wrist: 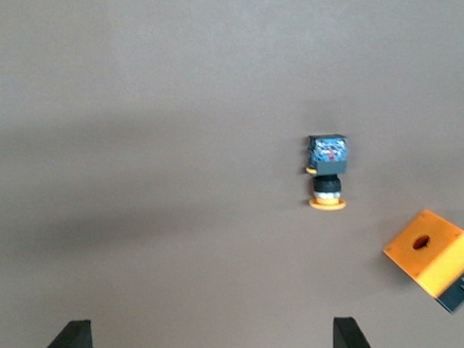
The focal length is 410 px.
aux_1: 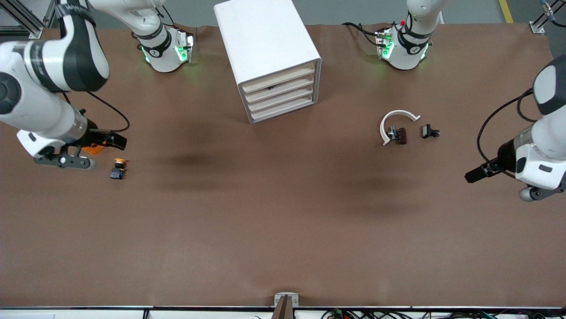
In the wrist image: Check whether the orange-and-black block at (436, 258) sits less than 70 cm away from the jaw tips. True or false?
True.
